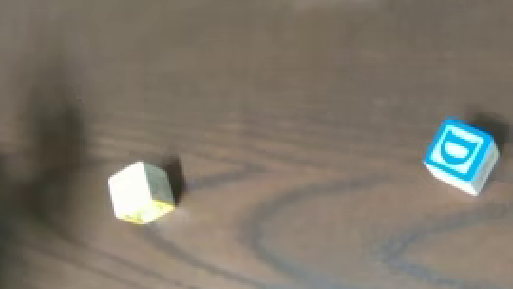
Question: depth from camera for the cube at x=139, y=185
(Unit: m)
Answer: 0.420 m

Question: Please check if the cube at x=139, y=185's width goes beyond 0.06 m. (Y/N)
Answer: N

